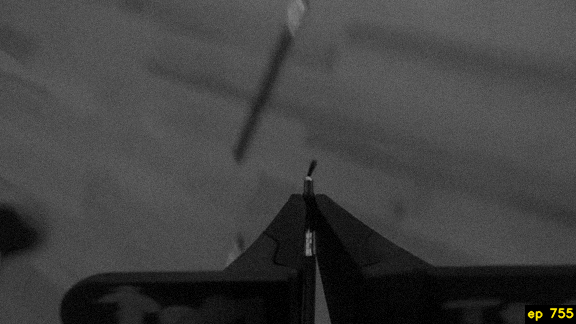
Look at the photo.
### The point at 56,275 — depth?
22.2 centimeters.

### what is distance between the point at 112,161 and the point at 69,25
15.5 centimeters.

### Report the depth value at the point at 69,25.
27.9 centimeters.

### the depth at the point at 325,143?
19.7 centimeters.

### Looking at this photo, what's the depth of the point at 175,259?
20.4 centimeters.

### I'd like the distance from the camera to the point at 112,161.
23.3 centimeters.

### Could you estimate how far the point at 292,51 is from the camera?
21.8 centimeters.

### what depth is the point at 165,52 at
24.6 centimeters.

